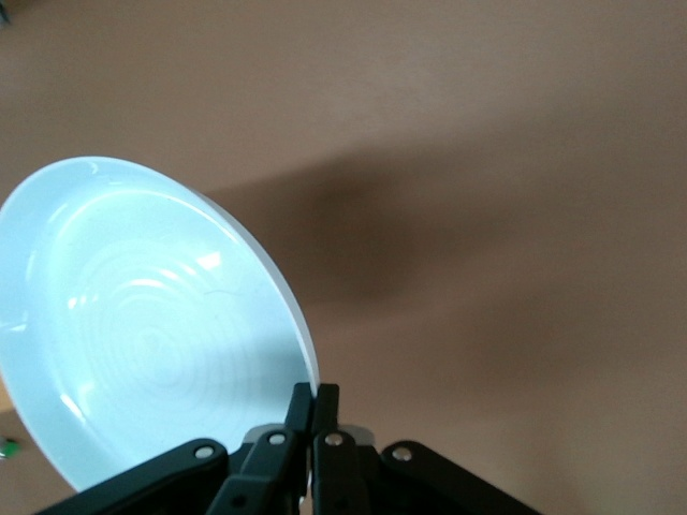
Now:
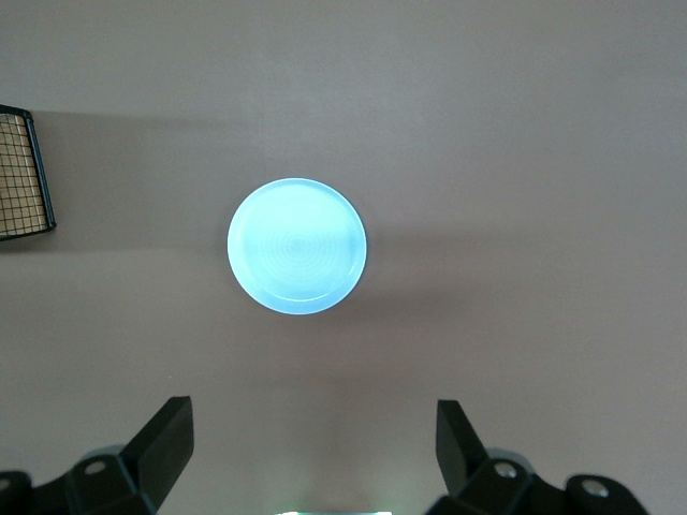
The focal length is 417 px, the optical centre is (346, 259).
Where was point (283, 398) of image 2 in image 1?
[479, 426]
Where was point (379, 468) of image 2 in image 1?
[605, 483]
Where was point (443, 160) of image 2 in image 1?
[631, 123]
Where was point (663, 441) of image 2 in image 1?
out of view
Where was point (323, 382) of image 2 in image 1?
[521, 403]
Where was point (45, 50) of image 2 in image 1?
[163, 139]
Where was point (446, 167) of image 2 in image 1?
[635, 132]
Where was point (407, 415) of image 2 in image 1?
[630, 424]
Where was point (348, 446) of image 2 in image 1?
[563, 465]
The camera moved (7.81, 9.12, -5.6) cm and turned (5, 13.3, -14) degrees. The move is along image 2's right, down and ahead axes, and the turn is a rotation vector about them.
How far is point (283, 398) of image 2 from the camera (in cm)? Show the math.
Same point in image 1: (479, 426)
Lens distortion: small
Without the rotation = (479, 426) rotated by (-5, -13.3, 14) degrees = (334, 479)
Disparity in y = 479 − 398 = 81 px
Pixels from centre = 479 − 259 = 220 px
Depth = (focal length × move down − pixels from centre × move ahead) ÷ disparity = (417 × 9.12 − 220 × (-5.6)) ÷ 81 = (3803.04 − (-1232)) ÷ 81 = 5035.04 ÷ 81 = 62.2 cm
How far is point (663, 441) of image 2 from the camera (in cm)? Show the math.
Same point in image 1: out of view, so can't triangulate
Estimated depth ≈ 62.5 cm
